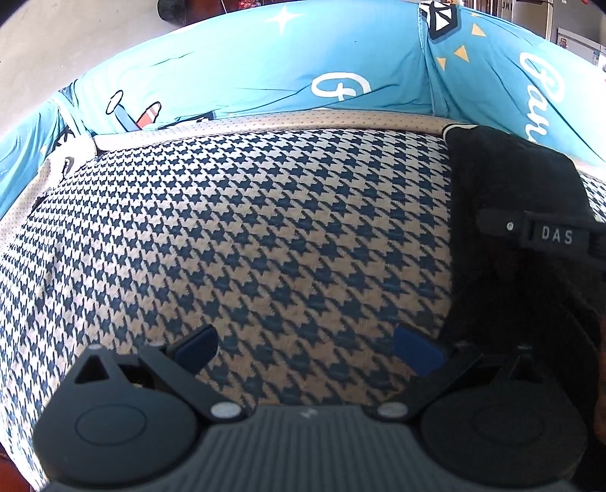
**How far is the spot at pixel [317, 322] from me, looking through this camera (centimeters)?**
approximately 18.2 centimeters

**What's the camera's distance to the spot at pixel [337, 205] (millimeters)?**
approximately 238 millimeters

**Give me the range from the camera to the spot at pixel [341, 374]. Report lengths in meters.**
approximately 0.160 meters

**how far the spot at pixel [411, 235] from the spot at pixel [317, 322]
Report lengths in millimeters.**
approximately 100 millimeters

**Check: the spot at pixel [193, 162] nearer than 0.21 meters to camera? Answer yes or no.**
no

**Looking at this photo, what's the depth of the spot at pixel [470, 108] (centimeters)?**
approximately 28.0 centimeters

